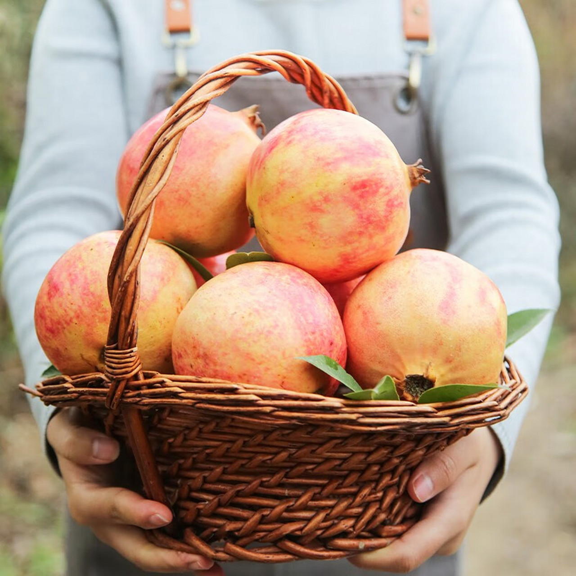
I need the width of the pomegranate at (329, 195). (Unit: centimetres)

about 9.3 cm

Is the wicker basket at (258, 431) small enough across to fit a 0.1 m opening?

no

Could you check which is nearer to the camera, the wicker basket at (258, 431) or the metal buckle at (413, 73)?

the wicker basket

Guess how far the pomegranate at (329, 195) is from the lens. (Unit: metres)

about 0.577 m

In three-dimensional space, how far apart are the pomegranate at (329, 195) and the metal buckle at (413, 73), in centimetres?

about 30.5 cm

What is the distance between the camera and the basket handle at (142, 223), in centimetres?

about 53.6 cm

